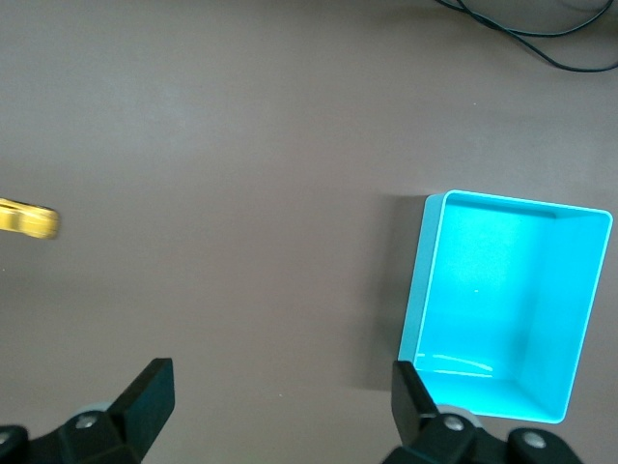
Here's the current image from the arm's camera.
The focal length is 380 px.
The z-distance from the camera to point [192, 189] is 0.591 metres.
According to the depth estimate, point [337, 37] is 0.566 metres from the camera.
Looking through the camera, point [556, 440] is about 0.097 metres away.
